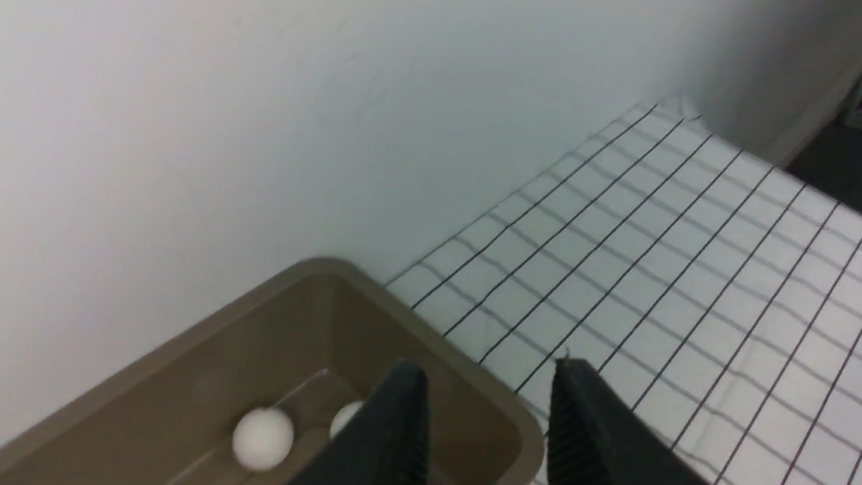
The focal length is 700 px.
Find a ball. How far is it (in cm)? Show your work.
Location: (264, 430)
Edge pixels: (263, 409), (263, 471)
Apparent size = 471 - 409 = 62 px
Actual size ≈ 4.1 cm
Depth = focal length * actual size / apparent size = 700 * 4.1 / 62 = 46.3 cm
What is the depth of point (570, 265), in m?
0.648
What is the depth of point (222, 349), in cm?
46.8
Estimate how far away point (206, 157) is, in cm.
40.3
